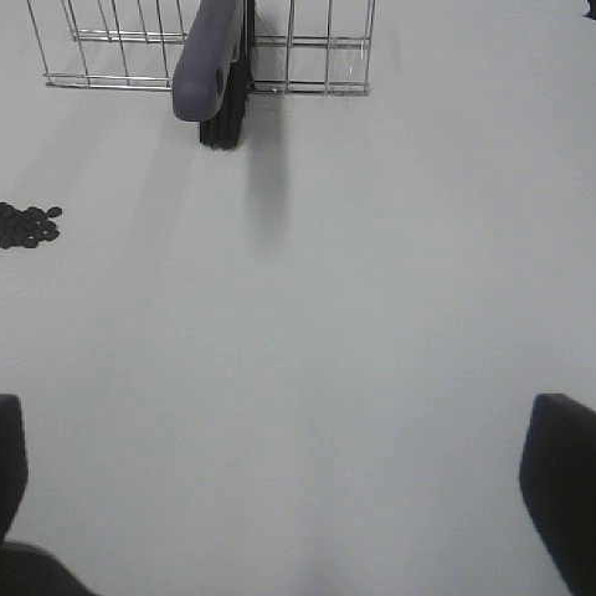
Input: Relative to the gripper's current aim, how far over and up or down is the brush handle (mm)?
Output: Left by 30 millimeters, then up by 73 millimeters
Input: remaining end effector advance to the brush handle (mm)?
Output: Approximately 305 millimeters
